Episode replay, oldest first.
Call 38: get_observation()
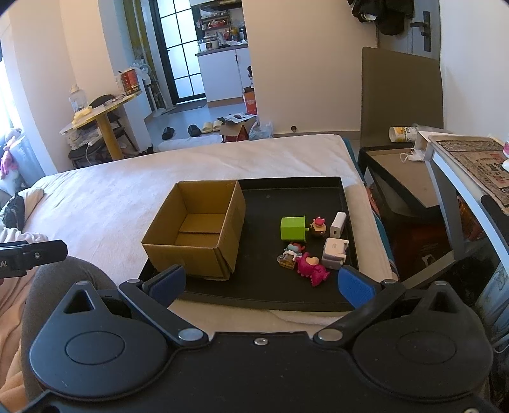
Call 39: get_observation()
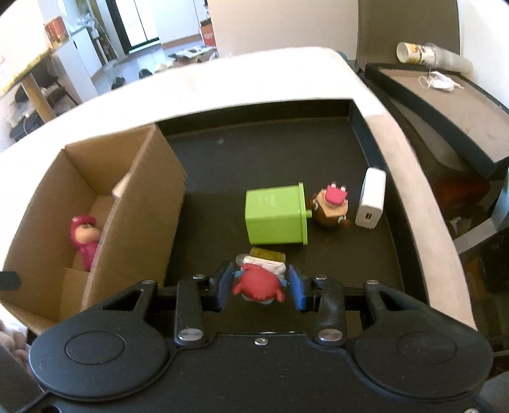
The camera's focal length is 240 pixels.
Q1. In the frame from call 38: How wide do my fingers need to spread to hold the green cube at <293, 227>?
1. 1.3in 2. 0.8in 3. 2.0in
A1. 3

